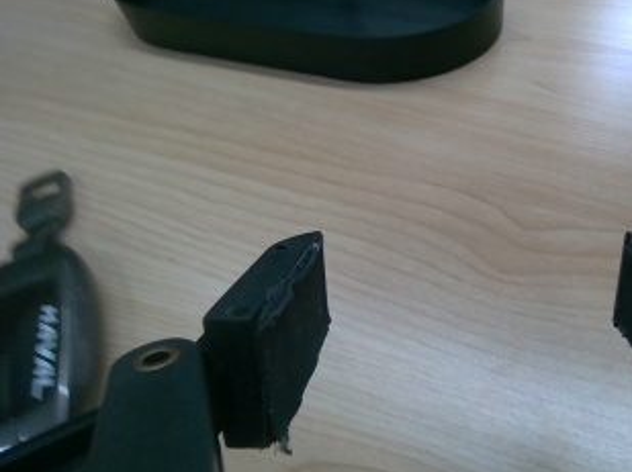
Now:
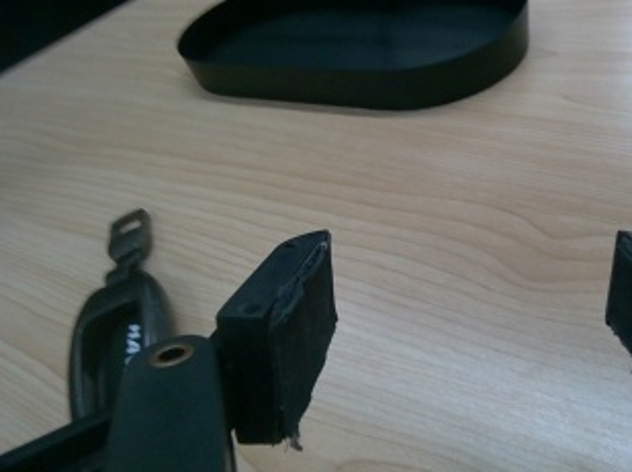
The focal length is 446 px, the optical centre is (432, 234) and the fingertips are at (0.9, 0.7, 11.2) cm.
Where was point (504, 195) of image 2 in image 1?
[475, 181]
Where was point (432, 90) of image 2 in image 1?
[402, 64]
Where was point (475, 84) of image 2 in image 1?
[448, 62]
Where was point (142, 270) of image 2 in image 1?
[62, 243]
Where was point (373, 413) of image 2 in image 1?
[332, 411]
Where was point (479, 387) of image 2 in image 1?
[448, 383]
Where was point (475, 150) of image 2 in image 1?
[445, 131]
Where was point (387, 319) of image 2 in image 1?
[349, 308]
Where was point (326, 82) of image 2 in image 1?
[285, 44]
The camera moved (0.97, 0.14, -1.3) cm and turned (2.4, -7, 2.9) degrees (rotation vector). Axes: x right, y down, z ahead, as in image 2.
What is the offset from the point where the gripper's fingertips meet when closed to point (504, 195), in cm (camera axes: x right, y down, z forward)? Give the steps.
In image 1: (475, 181)
Lens distortion: small
Without the rotation = (475, 181) rotated by (-2.4, 7, -2.9) degrees = (528, 196)
Parallax in x = 528 − 504 = 24 px
Pixels from centre = 528 − 432 = 96 px
Depth = (focal length × move right − pixels from centre × move ahead) ÷ parallax = (446 × 0.97 − 96 × (-1.3)) ÷ 24 = (432.62 − (-124.8)) ÷ 24 = 557.42 ÷ 24 = 23.2 cm
Right of the camera = (x − centre x) × depth ÷ focal length = (504 − 432) × 23.2 ÷ 446 = 3.7 cm
Down from the camera = (y − centre y) × depth ÷ focal length = (195 − 234) × 23.2 ÷ 446 = -2.0 cm
Offset = (right, down, depth) − fingertips = (3.7, -2.0, 23.2) − (0.9, 0.7, 11.2) = (2.8, -2.7, 12.0) cm
Between the fingers? no
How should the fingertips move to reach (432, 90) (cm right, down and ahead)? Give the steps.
In image 1: (402, 64)
Lens distortion: small
Without the rotation = (402, 64) rotated by (-2.4, 7, -2.9) degrees = (449, 86)
Parallax in x = 449 − 432 = 17 px
Pixels from centre = 449 − 432 = 17 px
Depth = (focal length × move right − pixels from centre × move ahead) ÷ parallax = (446 × 0.97 − 17 × (-1.3)) ÷ 17 = (432.62 − (-22.1)) ÷ 17 = 454.72 ÷ 17 = 26.7 cm
Right of the camera = (x − centre x) × depth ÷ focal length = (432 − 432) × 26.7 ÷ 446 = 0.0 cm
Down from the camera = (y − centre y) × depth ÷ focal length = (90 − 234) × 26.7 ÷ 446 = -8.6 cm
Offset = (right, down, depth) − fingertips = (0.0, -8.6, 26.7) − (0.9, 0.7, 11.2) = (-0.9, -9.3, 15.5) cm
Between the fingers? no
